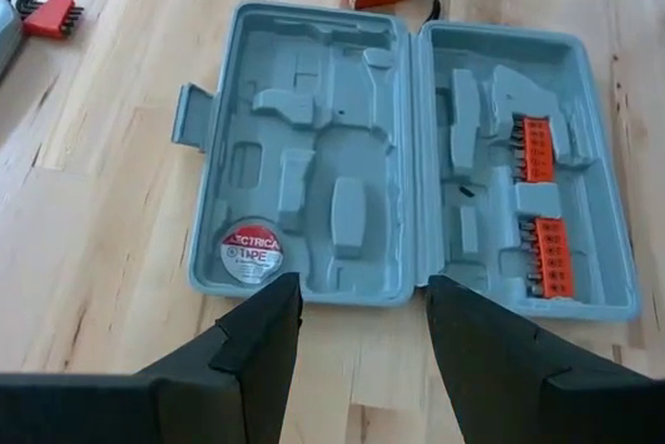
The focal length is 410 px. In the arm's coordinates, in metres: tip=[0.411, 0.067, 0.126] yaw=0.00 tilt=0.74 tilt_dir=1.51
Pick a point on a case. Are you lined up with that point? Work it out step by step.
Case: pixel (351, 129)
Where the gripper would land, going straight down: (331, 343)
Gap right in the image ≈ 0.013 m
Gap up in the image ≈ 0.138 m
Image right, in the arm's axes = (cos(yaw), sin(yaw)) = (cos(0.00), sin(0.00)) = (1.000, 0.000)
Image up, in the arm's axes = (-sin(yaw), cos(yaw)) = (0.000, 1.000)
Move = gap right × image right + gap up × image up = 0.013 × (1.000, 0.000) + 0.138 × (0.000, 1.000) = (0.013, 0.138) m
New position = tip + move = (0.411, 0.067) + (0.013, 0.138) = (0.424, 0.205) m
Distance to move = √(0.013² + 0.138²) = 0.139 m
Lined up (within 0.02 m)? 0.139 ≥ 0.02, so no
